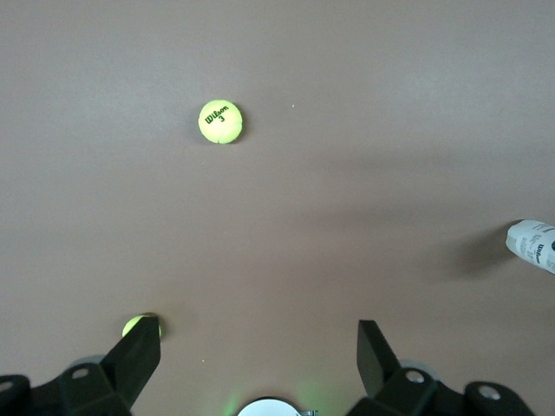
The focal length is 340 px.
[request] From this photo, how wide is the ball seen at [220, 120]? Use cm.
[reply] 6.6 cm
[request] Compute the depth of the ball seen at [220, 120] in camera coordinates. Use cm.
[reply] 51.2 cm
